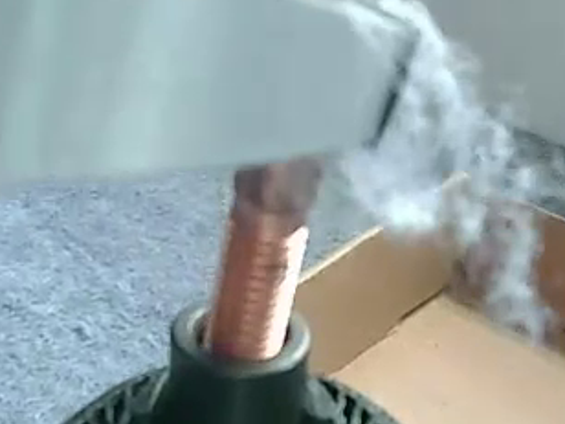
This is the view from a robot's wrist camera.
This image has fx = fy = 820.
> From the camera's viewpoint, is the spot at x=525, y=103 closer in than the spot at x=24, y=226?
nope
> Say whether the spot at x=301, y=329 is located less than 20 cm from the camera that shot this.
yep
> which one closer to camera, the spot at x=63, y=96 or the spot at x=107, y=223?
the spot at x=63, y=96
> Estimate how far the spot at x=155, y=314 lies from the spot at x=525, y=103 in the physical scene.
29.6 cm
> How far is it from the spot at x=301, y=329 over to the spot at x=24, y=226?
30.0 cm
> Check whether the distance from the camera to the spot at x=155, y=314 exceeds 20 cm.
yep
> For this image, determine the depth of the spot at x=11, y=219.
39.2 cm
